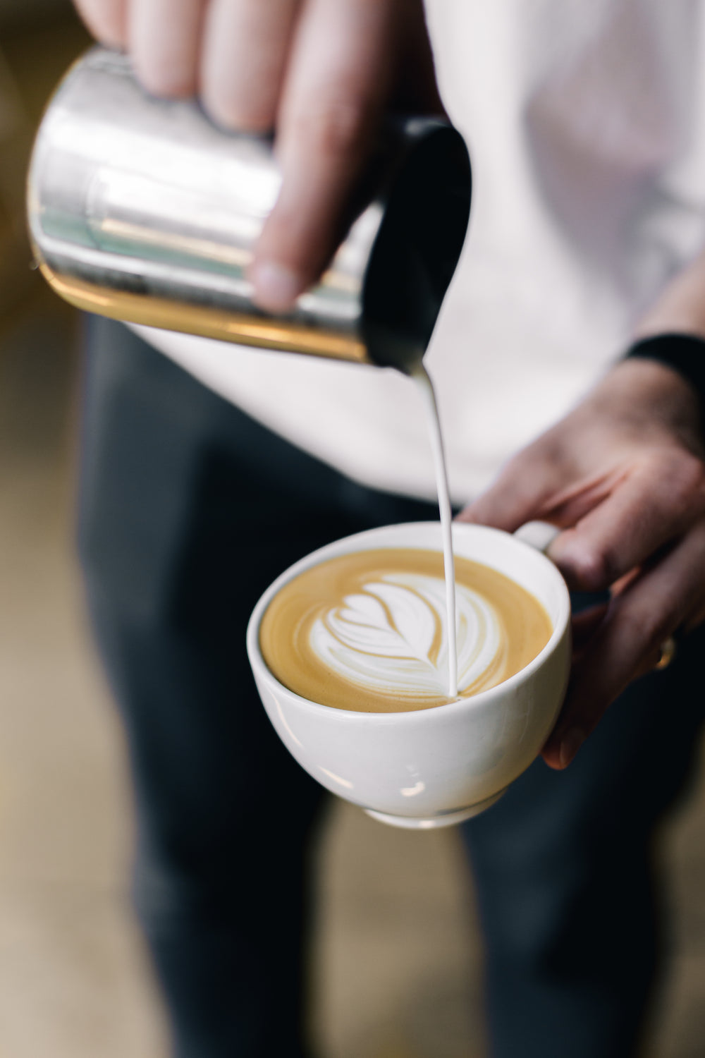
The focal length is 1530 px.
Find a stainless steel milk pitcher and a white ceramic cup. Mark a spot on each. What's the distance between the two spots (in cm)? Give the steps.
Stainless steel milk pitcher: pixel (211, 209), depth ~ 40.0 cm
White ceramic cup: pixel (434, 738), depth ~ 43.5 cm
Offset across the image ~ 15.5 cm
Depth offset = 43.5 - 40.0 = 3.5 cm
Total distance = sqrt(offset across the image**2 + depth offset**2) = sqrt(15.5**2 + 3.5**2) = 15.9 cm
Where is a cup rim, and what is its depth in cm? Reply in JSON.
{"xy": [408, 712], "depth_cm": 43.5}
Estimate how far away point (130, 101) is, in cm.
40.8
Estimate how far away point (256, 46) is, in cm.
37.8
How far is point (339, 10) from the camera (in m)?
0.374
